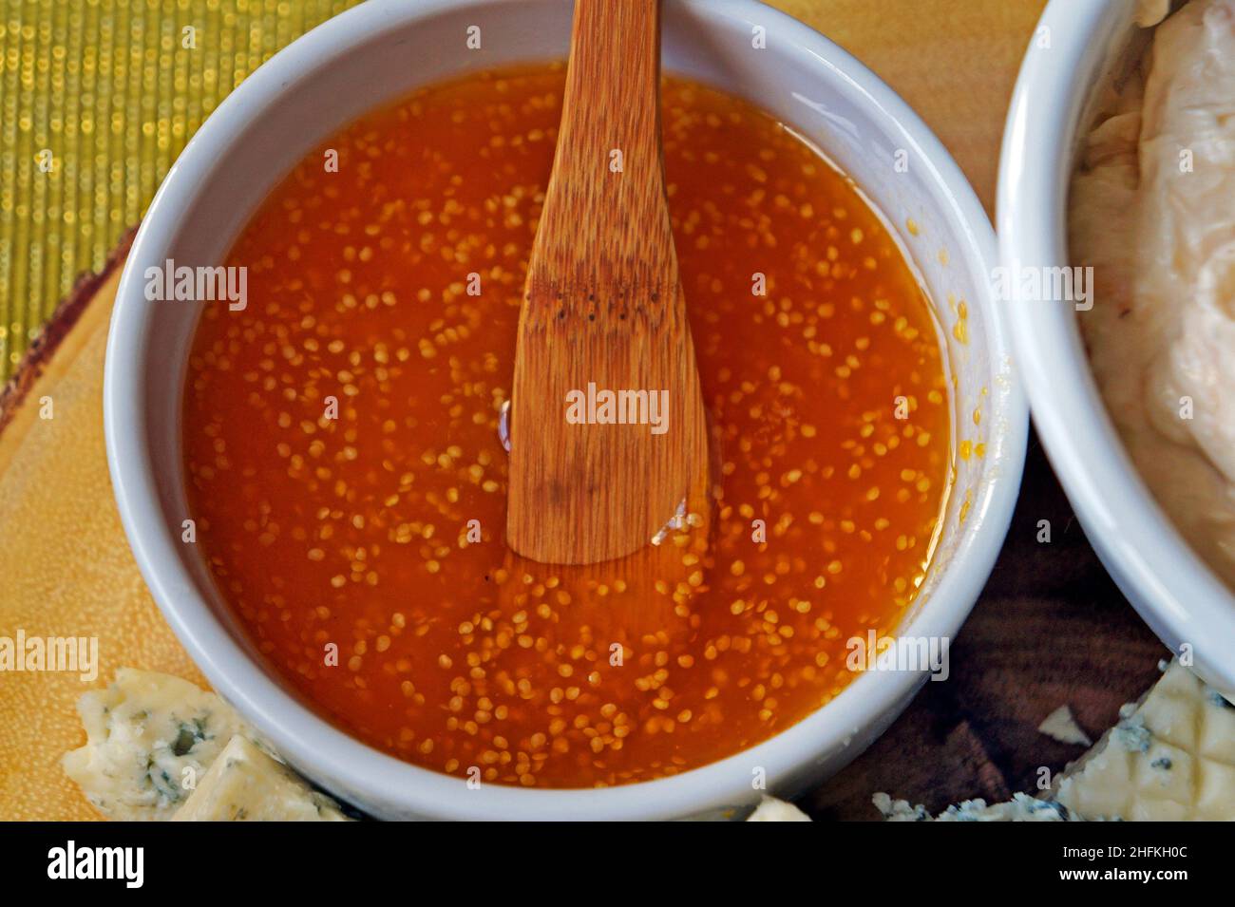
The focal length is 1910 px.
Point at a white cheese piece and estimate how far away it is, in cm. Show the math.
Position in the image: (147, 745)
Endpoints: (81, 786), (217, 697)
Size in pixels = sqrt((217 - 81)^2 + (786 - 697)^2) = 163 px
Real size ≈ 1.6 cm
Distance from the camera = focal length * real size / size in pixels = 1910 * 1.6 / 163 = 18.7 cm
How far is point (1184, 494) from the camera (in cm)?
15.1
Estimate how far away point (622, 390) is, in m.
0.18
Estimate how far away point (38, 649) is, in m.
0.19
